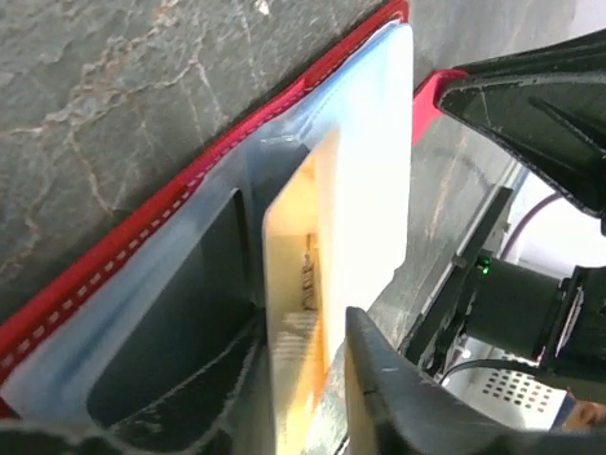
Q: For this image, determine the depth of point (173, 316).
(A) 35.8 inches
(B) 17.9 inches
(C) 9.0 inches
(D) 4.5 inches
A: D
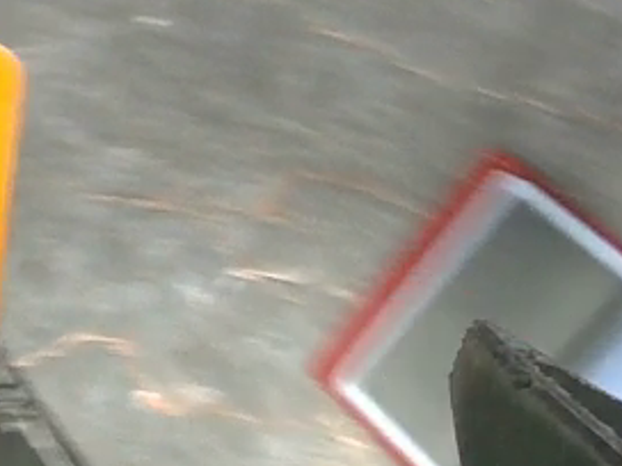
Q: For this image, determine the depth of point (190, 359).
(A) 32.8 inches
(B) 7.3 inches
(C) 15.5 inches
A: C
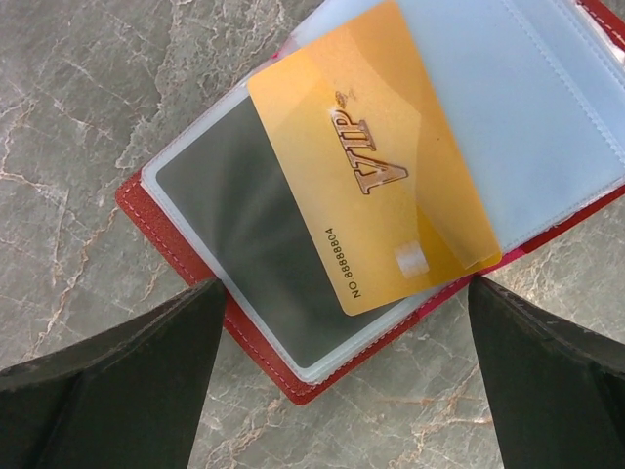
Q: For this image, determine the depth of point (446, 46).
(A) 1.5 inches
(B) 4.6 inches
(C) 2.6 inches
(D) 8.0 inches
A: B
